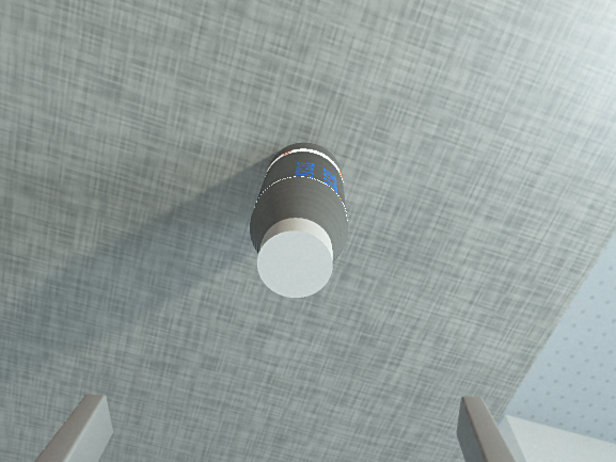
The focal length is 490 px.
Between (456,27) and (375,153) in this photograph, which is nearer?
(456,27)

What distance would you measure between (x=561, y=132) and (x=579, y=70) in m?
0.034

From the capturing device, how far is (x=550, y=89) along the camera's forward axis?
269 mm

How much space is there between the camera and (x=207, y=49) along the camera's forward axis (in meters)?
0.267

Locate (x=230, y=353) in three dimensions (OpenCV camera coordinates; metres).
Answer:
(-0.055, 0.086, 0.349)

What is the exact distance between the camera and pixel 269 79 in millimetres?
272

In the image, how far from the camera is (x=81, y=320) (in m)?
0.341

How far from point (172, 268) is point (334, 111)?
0.145 metres

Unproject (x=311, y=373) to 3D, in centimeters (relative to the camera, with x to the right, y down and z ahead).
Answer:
(0.2, 10.2, 35.5)

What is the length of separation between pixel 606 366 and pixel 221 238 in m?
1.545

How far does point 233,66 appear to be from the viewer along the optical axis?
0.270 meters

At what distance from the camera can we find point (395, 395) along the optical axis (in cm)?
36.1

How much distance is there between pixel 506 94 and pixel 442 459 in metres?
0.279

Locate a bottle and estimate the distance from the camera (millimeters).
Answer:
(299, 220), 200 millimeters

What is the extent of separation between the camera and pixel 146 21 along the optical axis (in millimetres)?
262

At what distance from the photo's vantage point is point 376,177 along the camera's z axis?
29.3 cm
